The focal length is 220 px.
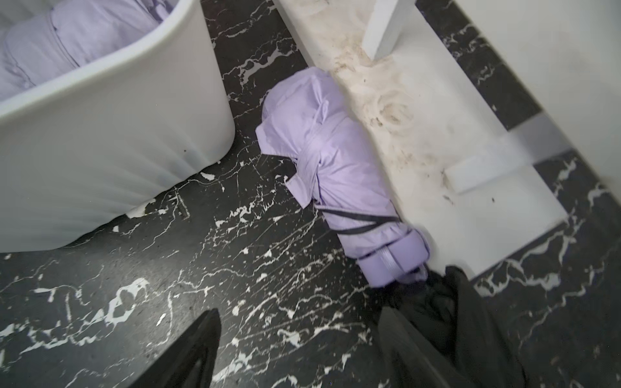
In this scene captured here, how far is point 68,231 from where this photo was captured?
0.18 meters

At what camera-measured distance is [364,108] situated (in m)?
0.23

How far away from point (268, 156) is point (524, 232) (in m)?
0.25

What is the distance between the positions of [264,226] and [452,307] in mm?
158

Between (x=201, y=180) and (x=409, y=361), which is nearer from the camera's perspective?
(x=409, y=361)

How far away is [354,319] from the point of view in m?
0.19

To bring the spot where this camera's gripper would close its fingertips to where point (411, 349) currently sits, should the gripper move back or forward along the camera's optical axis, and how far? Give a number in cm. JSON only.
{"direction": "back", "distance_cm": 1.9}

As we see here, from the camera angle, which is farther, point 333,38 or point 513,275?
point 333,38

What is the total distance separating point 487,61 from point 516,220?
7.38 inches

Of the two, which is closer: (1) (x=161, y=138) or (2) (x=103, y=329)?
(1) (x=161, y=138)

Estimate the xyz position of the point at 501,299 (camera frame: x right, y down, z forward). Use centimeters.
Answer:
(18.8, 9.0, 20.3)

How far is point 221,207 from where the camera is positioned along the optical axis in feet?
0.70

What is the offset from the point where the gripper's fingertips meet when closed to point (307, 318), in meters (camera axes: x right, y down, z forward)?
(0.005, 0.050, 0.098)

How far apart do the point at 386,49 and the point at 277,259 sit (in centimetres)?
23.7

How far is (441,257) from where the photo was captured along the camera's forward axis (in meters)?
0.20

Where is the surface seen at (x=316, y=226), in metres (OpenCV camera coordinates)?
(0.015, 0.027, 0.212)

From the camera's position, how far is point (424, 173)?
8.44 inches

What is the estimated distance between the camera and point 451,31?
27.6 cm

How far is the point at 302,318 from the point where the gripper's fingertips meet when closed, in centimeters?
11.0

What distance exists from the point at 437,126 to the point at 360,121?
81mm

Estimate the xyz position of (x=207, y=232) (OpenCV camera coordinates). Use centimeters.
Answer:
(-8.9, 3.2, 20.7)

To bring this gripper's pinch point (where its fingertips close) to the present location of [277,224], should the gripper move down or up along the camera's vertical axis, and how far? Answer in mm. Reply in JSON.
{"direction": "up", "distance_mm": 25}

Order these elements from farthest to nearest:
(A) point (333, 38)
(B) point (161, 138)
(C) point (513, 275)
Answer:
(A) point (333, 38) → (C) point (513, 275) → (B) point (161, 138)

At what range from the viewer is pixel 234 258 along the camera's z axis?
0.20 meters

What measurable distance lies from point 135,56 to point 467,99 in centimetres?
29.3

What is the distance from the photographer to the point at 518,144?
15.8 centimetres

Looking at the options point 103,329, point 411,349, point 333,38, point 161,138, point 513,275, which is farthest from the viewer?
point 333,38
